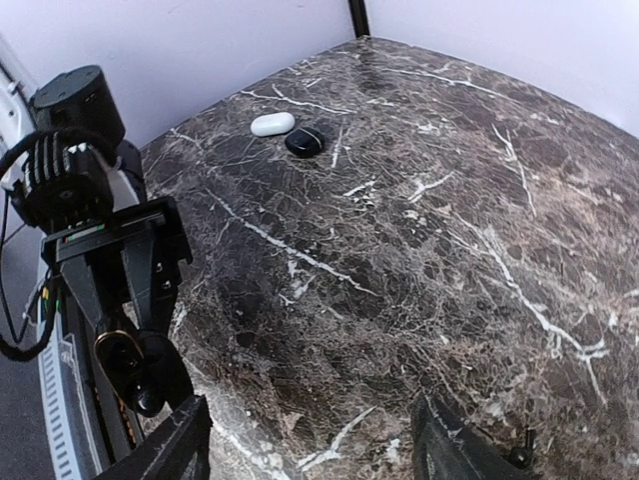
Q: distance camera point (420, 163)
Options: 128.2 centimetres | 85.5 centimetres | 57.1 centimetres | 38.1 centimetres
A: 38.1 centimetres
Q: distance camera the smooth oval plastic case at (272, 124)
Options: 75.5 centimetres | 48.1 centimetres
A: 48.1 centimetres
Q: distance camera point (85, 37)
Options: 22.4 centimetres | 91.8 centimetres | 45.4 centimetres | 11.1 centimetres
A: 45.4 centimetres
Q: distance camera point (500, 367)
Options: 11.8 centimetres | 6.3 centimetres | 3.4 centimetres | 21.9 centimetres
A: 21.9 centimetres
